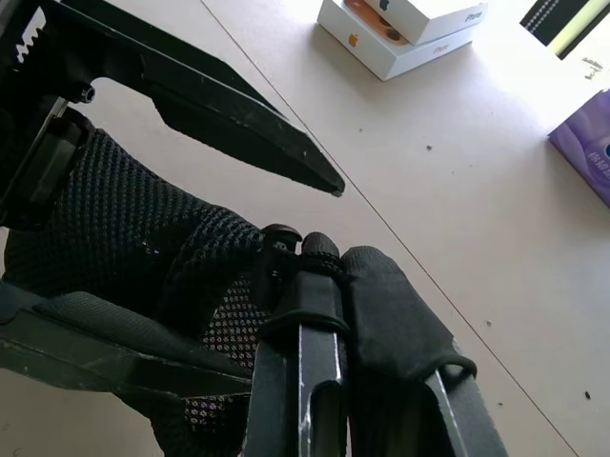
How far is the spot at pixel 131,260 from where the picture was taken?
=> 11.8 cm
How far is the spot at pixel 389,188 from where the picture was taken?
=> 27.8 cm
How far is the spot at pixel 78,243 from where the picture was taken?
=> 11.6 cm
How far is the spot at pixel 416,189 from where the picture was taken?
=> 28.6 cm
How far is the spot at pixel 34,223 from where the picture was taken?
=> 10.8 cm
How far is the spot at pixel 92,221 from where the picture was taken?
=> 11.6 cm
